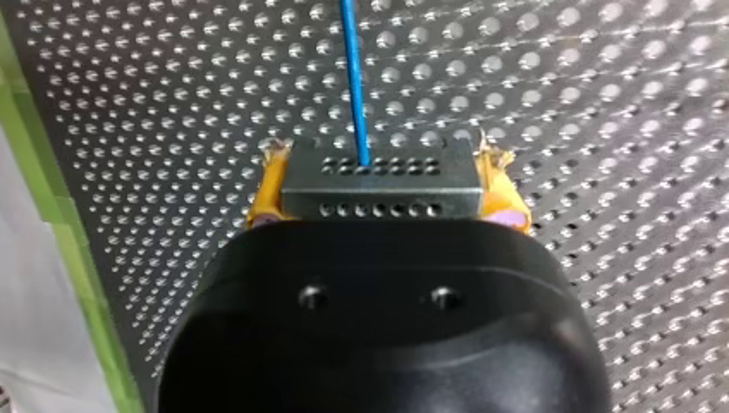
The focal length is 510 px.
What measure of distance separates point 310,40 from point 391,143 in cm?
8.2

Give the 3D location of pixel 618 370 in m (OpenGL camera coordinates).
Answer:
(0.166, -0.104, -0.338)

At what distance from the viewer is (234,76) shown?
1.158ft

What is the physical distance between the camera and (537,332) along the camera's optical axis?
0.240 feet

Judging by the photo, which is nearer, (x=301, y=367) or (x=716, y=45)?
(x=301, y=367)

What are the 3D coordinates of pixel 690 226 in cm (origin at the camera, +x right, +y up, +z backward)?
(18.1, -0.8, -28.6)

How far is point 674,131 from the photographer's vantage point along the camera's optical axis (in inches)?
10.64

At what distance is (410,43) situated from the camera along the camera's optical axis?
11.86 inches

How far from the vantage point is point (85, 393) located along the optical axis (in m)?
0.598

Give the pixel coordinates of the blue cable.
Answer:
[353,78]

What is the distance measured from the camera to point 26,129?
449 millimetres

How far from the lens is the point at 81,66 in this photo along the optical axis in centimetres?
39.7

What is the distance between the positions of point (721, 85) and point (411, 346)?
0.867 feet

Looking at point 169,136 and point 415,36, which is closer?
point 415,36

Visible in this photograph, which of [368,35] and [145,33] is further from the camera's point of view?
[145,33]

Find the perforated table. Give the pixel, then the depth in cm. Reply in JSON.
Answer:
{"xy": [602, 104], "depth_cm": 27.7}

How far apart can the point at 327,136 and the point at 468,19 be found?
0.116m

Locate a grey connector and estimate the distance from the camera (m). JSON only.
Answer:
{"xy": [379, 181], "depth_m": 0.119}

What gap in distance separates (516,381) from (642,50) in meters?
0.248

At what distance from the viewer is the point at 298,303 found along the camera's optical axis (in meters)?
0.077
